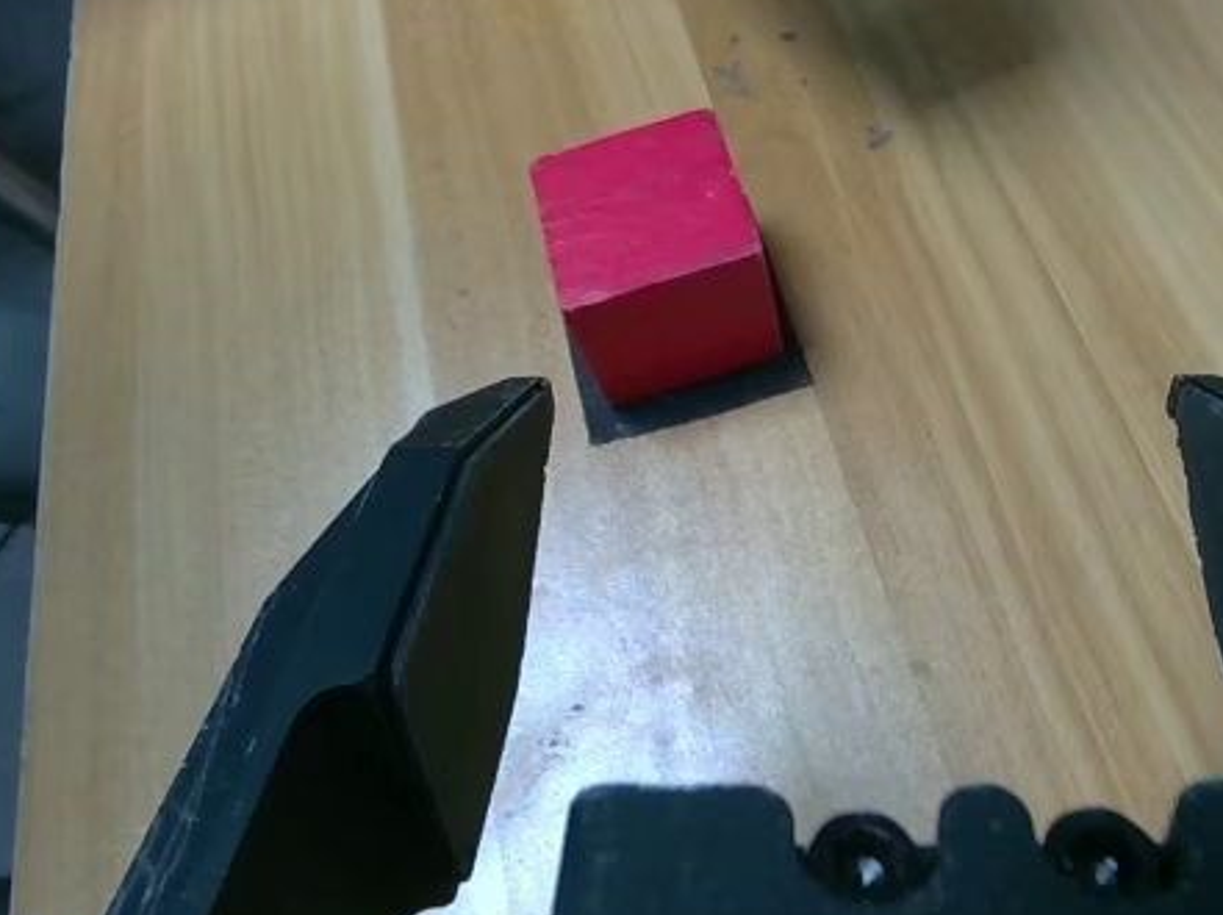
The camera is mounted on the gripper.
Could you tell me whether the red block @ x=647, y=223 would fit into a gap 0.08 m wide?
Yes
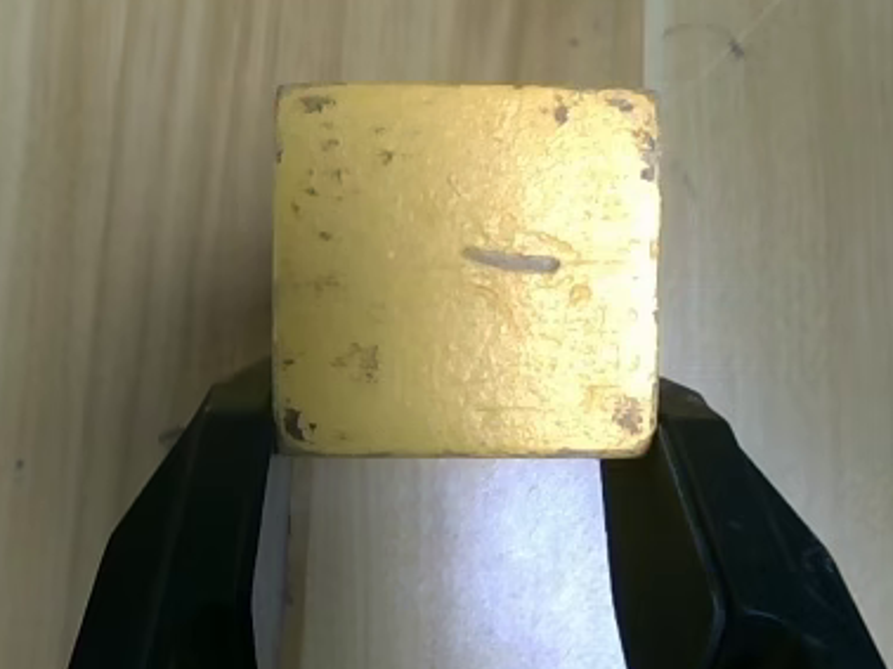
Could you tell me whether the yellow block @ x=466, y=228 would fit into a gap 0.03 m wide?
No
